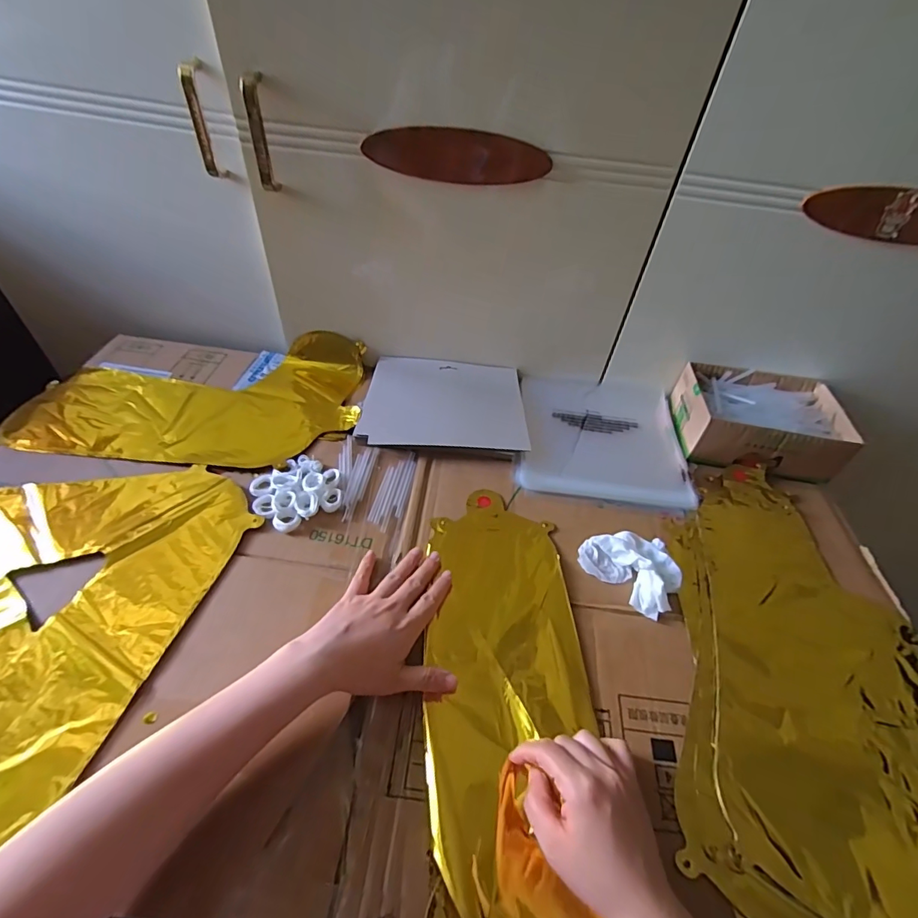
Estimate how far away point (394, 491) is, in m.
0.520
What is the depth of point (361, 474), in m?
0.525
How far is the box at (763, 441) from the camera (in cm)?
61.4
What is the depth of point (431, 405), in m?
0.609
